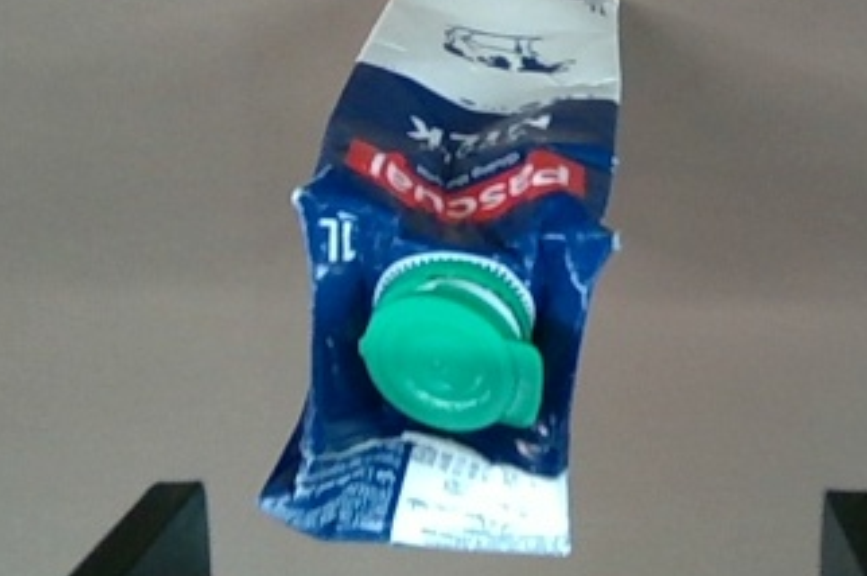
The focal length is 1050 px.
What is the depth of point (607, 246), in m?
0.20
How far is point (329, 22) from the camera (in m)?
0.37
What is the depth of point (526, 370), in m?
0.19
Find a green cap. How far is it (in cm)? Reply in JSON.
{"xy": [445, 348], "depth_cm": 19.0}
